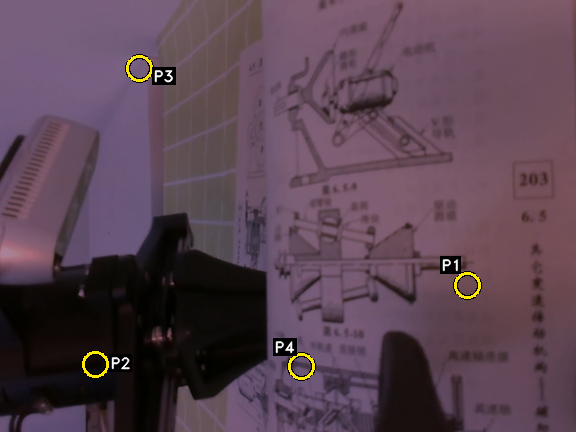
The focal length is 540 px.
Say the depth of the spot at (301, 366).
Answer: 17.1 centimeters.
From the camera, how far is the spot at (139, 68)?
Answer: 64.7 centimeters.
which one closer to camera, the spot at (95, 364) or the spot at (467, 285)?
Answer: The spot at (467, 285).
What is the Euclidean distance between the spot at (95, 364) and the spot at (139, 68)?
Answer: 49.4 centimeters.
